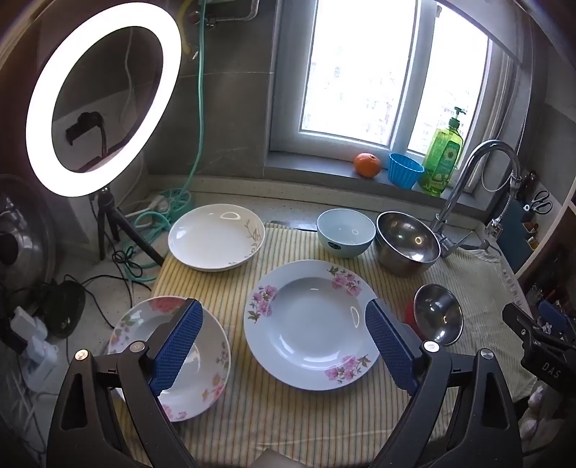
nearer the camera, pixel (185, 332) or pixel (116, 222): Pixel (185, 332).
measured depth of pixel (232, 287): 13.3 inches.
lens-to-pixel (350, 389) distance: 9.3 inches.
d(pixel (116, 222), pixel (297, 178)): 17.0 inches.
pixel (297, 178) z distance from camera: 21.9 inches.
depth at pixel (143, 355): 2.4 inches.
